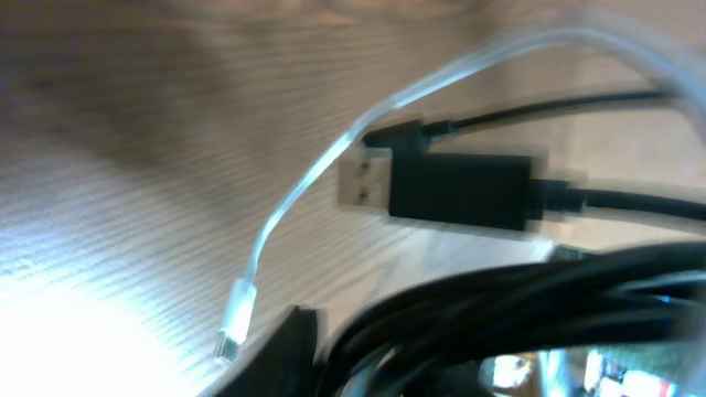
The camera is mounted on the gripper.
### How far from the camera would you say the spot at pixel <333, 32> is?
Approx. 210mm.

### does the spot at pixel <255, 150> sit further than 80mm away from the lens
Yep.

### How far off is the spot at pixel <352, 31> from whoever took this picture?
Approx. 221mm.

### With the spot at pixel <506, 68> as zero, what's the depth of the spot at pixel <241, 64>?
Approx. -251mm.

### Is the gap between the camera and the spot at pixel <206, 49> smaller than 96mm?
Nope.

